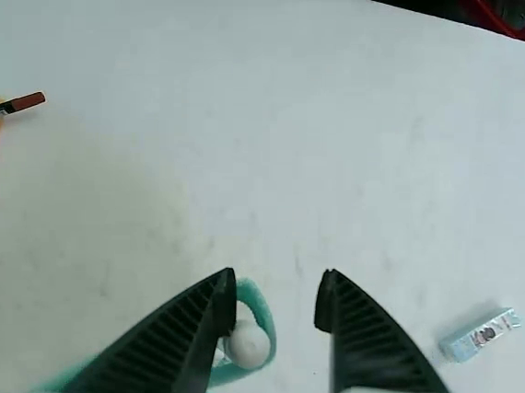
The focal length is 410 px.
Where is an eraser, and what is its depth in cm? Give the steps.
Position in the image: (478, 334)
Edges: (443, 355), (517, 315)
Span in the image = √((517 - 443)² + (355 - 315)²) = 84 px
True span ≈ 6.9 cm
Depth = focal length × true span / span in the image = 410 × 6.9 / 84 = 33.7 cm
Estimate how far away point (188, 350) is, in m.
0.100
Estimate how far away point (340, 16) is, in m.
0.397
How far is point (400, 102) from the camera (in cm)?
37.7
